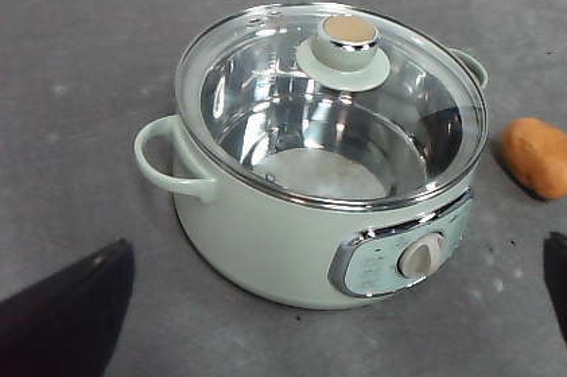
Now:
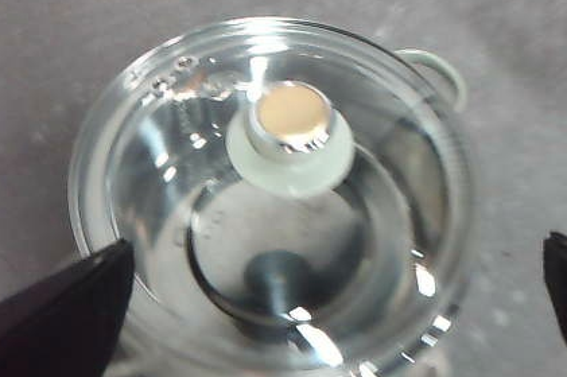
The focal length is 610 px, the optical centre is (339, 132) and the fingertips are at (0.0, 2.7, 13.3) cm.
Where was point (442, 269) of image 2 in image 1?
[447, 176]
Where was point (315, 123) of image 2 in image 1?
[364, 39]
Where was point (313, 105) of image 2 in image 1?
[364, 29]
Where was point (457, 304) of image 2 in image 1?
[456, 206]
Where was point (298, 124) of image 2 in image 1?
[351, 38]
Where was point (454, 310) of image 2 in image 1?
[450, 205]
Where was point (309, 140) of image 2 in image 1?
[356, 45]
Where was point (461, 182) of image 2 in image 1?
[473, 131]
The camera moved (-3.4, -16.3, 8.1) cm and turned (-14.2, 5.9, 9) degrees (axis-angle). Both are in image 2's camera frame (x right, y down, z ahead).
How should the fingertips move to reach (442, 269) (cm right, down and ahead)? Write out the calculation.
Same point in image 1: (447, 176)
Lens distortion: small
Without the rotation = (447, 176) rotated by (14.2, -5.9, -9) degrees = (378, 12)
Disparity in y = 12 - 269 = -257 px
Pixels from centre = 12 - 132 = -120 px
Depth = (focal length * move down - pixels from centre * move ahead) / disparity = (610 * (-16.3) - (-120) * 8.1) / (-257) = (-9943 - (-972)) / (-257) = -8971 / (-257) = 34.9 cm
Right of the camera = (x - centre x) * depth / focal length = (442 - 339) * 34.9 / 610 = 5.9 cm
Down from the camera = (y - centre y) * depth / focal length = (269 - 132) * 34.9 / 610 = 7.8 cm
Offset = (right, down, depth) - fingertips = (5.9, 7.8, 34.9) - (0.0, 2.7, 13.3) = (5.9, 5.1, 21.6) cm
Would the fingertips close on that exact spot? no
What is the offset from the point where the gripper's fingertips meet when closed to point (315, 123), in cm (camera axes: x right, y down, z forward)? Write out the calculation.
Same point in image 1: (364, 39)
Lens distortion: small
Without the rotation = (364, 39) rotated by (14.2, -5.9, -9) degrees = (272, -123)
Disparity in y = -123 - 123 = -246 px
Pixels from centre = -123 - 132 = -255 px
Depth = (focal length * move down - pixels from centre * move ahead) / disparity = (610 * (-16.3) - (-255) * 8.1) / (-246) = (-9943 - (-2065.5)) / (-246) = -7877.5 / (-246) = 32.0 cm
Right of the camera = (x - centre x) * depth / focal length = (315 - 339) * 32.0 / 610 = -1.3 cm
Down from the camera = (y - centre y) * depth / focal length = (123 - 132) * 32.0 / 610 = -0.5 cm
Offset = (right, down, depth) - fingertips = (-1.3, -0.5, 32.0) - (0.0, 2.7, 13.3) = (-1.3, -3.2, 18.7) cm
Would the fingertips close on that exact spot? no
